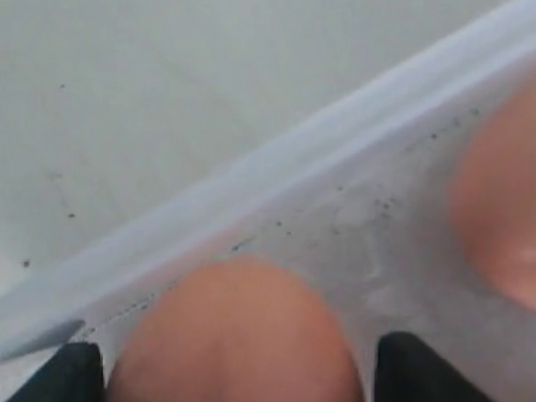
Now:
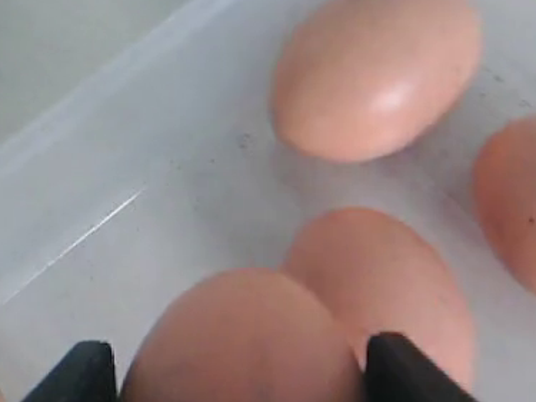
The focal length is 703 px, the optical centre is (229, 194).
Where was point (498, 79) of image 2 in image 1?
out of view
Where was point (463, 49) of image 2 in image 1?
out of view
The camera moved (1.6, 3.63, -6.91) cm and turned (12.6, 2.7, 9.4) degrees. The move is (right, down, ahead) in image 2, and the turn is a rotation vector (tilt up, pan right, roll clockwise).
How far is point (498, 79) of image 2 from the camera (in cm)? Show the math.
Same point in image 1: out of view, so can't triangulate
Depth by eye ≈ 20.9 cm
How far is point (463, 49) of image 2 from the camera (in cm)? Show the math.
Same point in image 1: out of view, so can't triangulate
Depth by eye ≈ 16.7 cm
